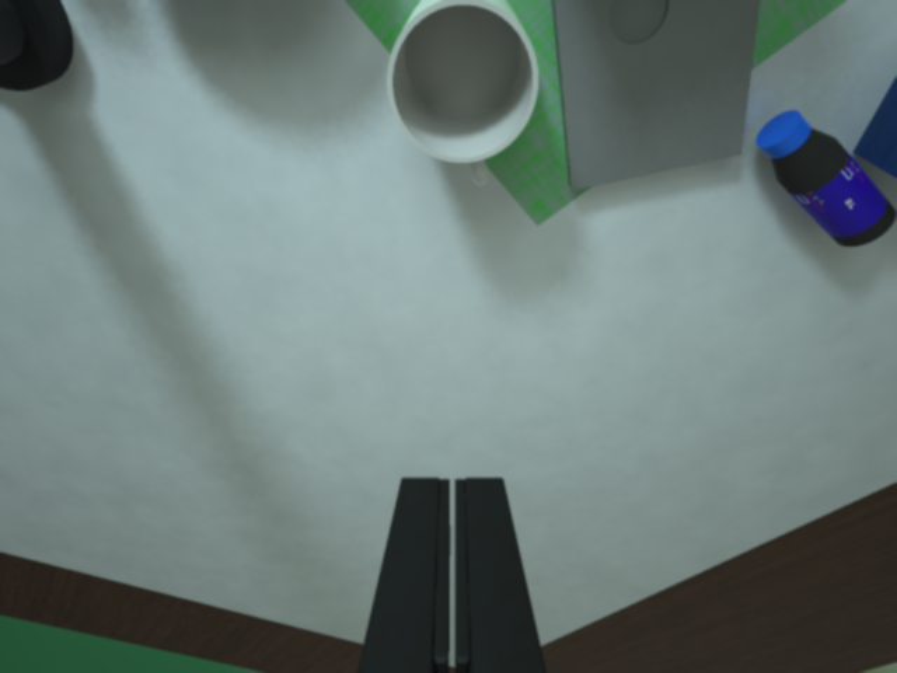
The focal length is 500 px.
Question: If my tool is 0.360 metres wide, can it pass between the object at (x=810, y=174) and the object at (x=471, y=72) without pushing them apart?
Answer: no

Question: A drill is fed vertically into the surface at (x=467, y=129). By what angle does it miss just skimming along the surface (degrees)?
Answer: about 0°

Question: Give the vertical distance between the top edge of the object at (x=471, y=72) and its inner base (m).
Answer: about 0.078 metres

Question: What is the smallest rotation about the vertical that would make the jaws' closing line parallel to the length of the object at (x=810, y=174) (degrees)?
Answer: about 37°

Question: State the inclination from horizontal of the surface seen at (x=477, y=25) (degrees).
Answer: about 0°

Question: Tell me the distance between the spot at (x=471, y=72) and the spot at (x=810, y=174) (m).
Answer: about 0.250 metres

